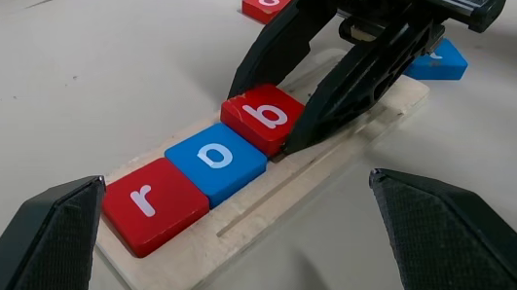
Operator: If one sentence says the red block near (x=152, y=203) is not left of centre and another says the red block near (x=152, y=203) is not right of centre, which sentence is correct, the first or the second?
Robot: the second
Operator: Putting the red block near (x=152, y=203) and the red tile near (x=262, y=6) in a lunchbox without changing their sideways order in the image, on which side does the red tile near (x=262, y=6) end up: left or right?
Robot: right
